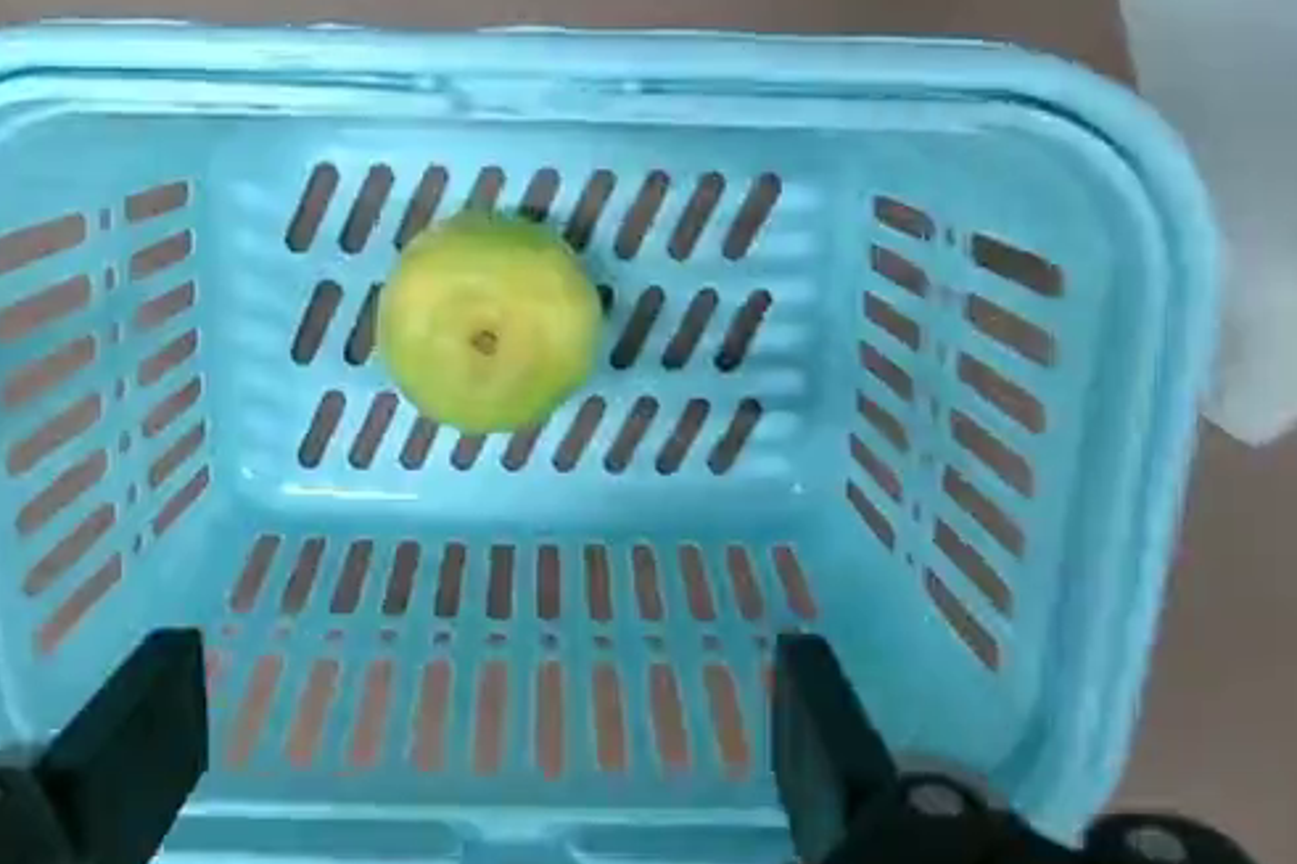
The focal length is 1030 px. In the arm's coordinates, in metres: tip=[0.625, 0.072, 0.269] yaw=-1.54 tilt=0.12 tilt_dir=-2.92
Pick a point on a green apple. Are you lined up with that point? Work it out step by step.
Green apple: pixel (487, 299)
Going straight down, the gripper lands at: (521, 324)
Offset right in the picture ≈ -0.012 m
Offset up in the picture ≈ 0.008 m
Picture right, in the arm's axes = (cos(yaw), sin(yaw)) = (cos(-1.54), sin(-1.54)) = (0.031, -1.000)
Picture up, in the arm's axes = (-sin(yaw), cos(yaw)) = (1.000, 0.031)
Move = offset right × picture right + offset up × picture up = -0.012 × (0.031, -1.000) + 0.008 × (1.000, 0.031) = (0.008, 0.012) m
Goal = tip + move = (0.625, 0.072) + (0.008, 0.012) = (0.633, 0.084) m
Distance to move = √(0.008² + 0.012²) = 0.014 m
Lined up (within 0.02 m)? 0.014 < 0.02, so yes
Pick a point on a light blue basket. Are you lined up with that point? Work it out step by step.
Light blue basket: pixel (904, 273)
Going straight down, the gripper lands at: (521, 324)
Offset right in the picture ≈ 0.137 m
Offset up in the picture ≈ 0.015 m
Picture right, in the arm's axes = (cos(yaw), sin(yaw)) = (cos(-1.54), sin(-1.54)) = (0.031, -1.000)
Picture up, in the arm's axes = (-sin(yaw), cos(yaw)) = (1.000, 0.031)
Move = offset right × picture right + offset up × picture up = 0.137 × (0.031, -1.000) + 0.015 × (1.000, 0.031) = (0.019, -0.137) m
Goal = tip + move = (0.625, 0.072) + (0.019, -0.137) = (0.644, -0.065) m
Distance to move = √(0.019² + (-0.137)²) = 0.138 m
Lined up (within 0.02 m)? 0.138 ≥ 0.02, so no
